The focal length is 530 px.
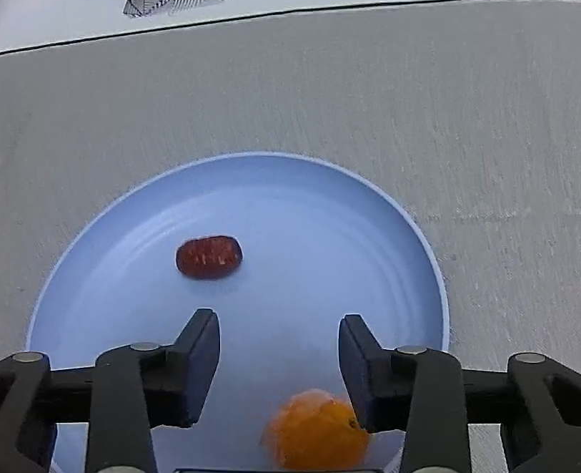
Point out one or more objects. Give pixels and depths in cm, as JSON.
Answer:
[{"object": "dark red date", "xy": [209, 257], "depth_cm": 26.2}, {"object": "orange", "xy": [315, 438], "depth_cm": 18.6}, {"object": "blue plate", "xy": [376, 236], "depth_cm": 26.0}]

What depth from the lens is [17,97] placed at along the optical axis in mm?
415

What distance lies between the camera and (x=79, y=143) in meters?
0.36

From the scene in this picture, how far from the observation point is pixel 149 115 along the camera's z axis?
14.30 inches

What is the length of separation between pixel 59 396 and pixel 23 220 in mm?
280

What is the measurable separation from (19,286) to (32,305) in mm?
19

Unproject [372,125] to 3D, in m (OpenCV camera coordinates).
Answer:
(0.050, -0.067, 0.318)

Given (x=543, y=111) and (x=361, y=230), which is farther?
(x=543, y=111)

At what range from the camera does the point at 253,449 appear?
218 mm

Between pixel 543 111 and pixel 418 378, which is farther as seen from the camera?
pixel 543 111

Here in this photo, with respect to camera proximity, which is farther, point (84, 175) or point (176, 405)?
point (84, 175)

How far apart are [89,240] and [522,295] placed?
0.22 metres

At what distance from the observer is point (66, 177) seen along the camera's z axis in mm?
342

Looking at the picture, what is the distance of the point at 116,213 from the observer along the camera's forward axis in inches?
11.15

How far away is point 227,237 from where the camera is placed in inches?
10.52

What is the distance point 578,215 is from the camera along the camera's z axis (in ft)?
0.83

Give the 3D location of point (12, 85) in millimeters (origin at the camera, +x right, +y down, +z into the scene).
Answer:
(-253, -134, 427)

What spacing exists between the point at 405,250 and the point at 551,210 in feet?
0.28
